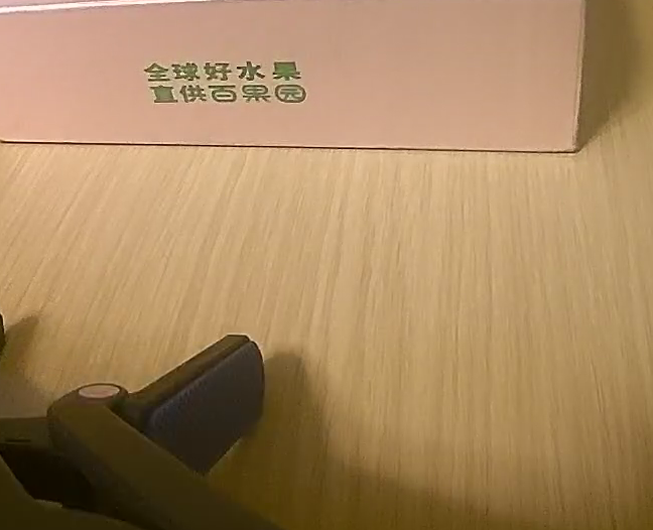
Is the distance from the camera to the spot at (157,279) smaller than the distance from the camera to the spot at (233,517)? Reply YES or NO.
NO.
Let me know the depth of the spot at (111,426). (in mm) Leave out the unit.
89
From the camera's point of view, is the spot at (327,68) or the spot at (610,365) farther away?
spot at (327,68)
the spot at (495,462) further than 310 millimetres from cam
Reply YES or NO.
NO.
